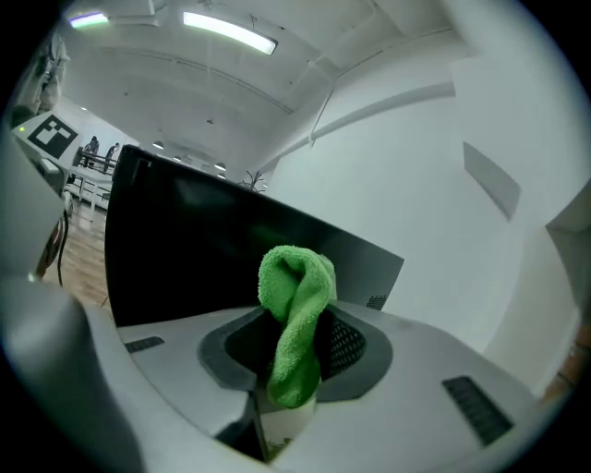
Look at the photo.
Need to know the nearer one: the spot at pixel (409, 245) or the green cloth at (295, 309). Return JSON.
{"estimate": "green cloth at (295, 309)"}

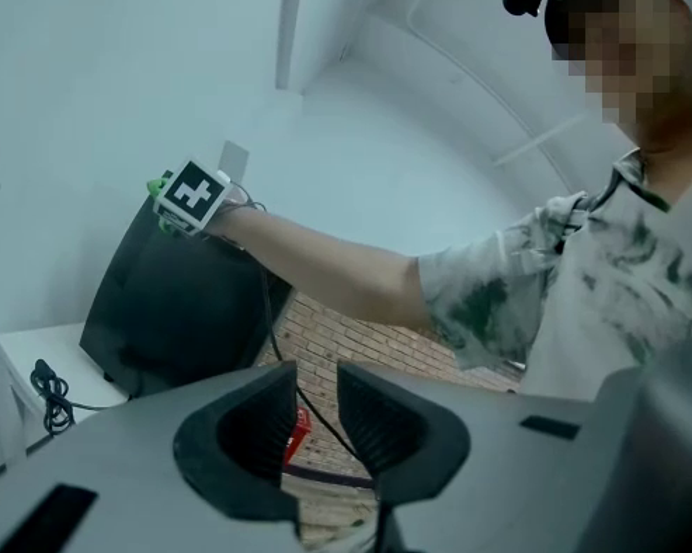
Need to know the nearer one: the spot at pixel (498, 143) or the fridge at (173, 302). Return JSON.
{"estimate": "fridge at (173, 302)"}

